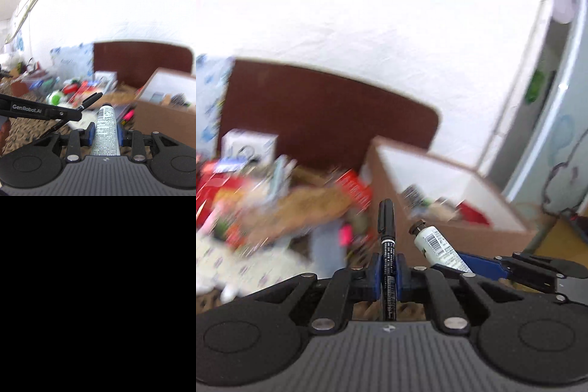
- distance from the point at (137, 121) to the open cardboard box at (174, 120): 87 millimeters
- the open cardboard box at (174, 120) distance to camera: 184 millimeters
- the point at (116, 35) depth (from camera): 505 millimeters
